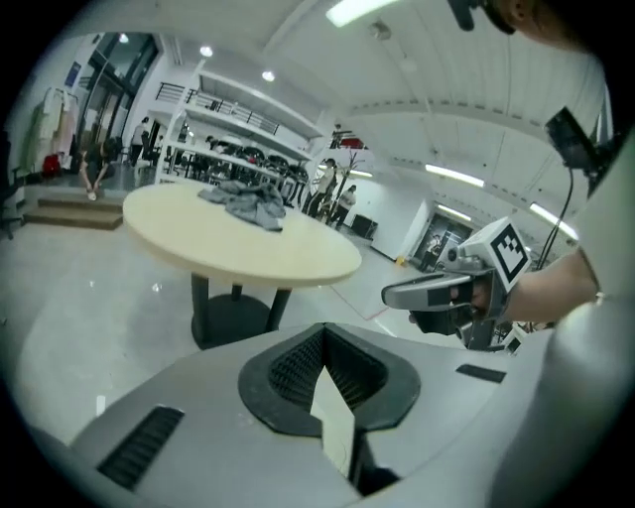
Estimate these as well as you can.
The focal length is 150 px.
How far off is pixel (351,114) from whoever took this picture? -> 227.1 cm
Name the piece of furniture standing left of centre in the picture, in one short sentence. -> It is a round table with a pale top.
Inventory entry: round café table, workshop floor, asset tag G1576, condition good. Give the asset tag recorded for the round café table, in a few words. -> Asset tag G1576
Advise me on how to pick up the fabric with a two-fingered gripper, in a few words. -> Pinch a raised fold and lift gently.
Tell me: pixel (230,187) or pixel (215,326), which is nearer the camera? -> pixel (230,187)
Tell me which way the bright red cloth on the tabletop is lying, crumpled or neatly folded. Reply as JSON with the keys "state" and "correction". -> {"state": "crumpled", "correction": "The cloth on the tabletop is grey, not bright red."}
